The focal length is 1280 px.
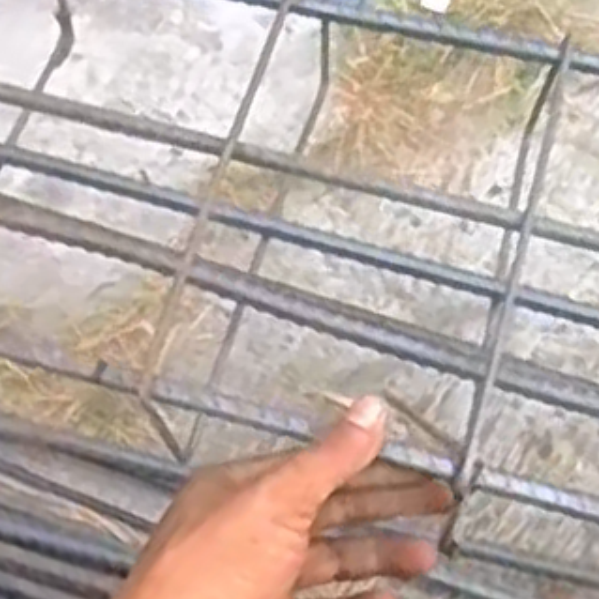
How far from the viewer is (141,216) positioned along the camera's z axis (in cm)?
83.5

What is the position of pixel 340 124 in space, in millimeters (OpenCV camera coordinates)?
(28, -117, 853)

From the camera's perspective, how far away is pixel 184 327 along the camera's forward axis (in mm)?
788

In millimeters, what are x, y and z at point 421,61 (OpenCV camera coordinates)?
(84, -164, 868)

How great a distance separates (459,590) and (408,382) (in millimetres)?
124

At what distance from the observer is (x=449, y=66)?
2.836ft

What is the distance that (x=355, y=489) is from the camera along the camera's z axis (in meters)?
0.528

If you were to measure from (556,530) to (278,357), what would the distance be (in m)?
0.193

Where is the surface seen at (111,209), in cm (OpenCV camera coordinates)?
(-12.0, -5.8, 82.6)

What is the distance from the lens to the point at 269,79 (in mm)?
868

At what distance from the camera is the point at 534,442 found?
0.758 metres

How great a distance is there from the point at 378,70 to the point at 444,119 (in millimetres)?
56

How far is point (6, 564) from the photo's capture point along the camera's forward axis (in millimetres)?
717

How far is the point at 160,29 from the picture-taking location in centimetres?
89.3

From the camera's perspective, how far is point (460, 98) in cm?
85.8
